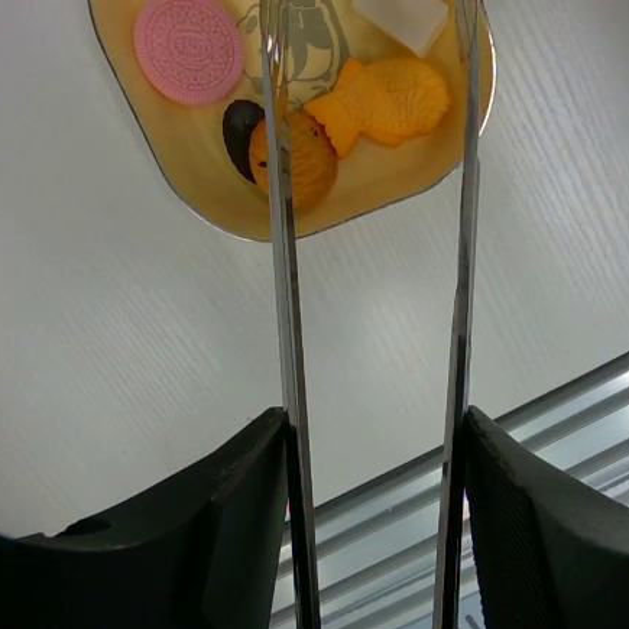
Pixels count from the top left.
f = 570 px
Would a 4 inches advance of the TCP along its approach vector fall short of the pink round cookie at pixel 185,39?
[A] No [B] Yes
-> [B]
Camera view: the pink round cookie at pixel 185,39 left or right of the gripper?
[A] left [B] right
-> [A]
